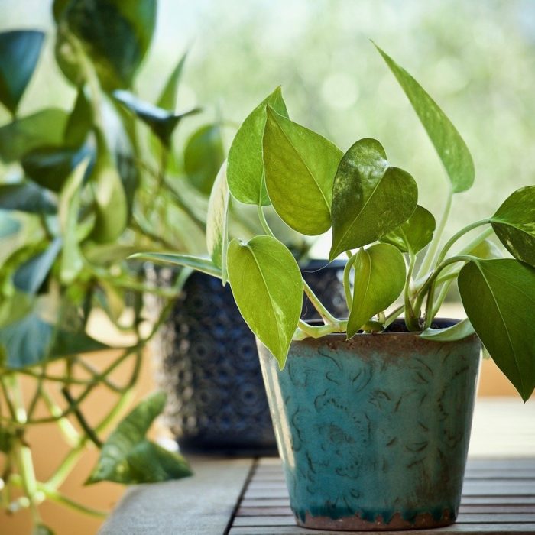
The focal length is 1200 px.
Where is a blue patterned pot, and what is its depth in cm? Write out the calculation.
Location: (373, 429)
Endpoints: (277, 439), (471, 415)
Size in pixels = √((471 − 277)² + (439 − 415)²) = 195 px
Actual size ≈ 11.9 cm
Depth = focal length × actual size / size in pixels = 1200 × 11.9 / 195 = 73.2 cm
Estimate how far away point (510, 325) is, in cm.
69.5
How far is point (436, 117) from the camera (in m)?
0.756
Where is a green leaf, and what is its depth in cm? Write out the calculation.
Location: (436, 129)
Endpoints: (375, 45), (471, 184)
Size in pixels = √((471 − 375)² + (184 − 45)²) = 169 px
Actual size ≈ 10.7 cm
Depth = focal length × actual size / size in pixels = 1200 × 10.7 / 169 = 76.0 cm
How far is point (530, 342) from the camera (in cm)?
69.3
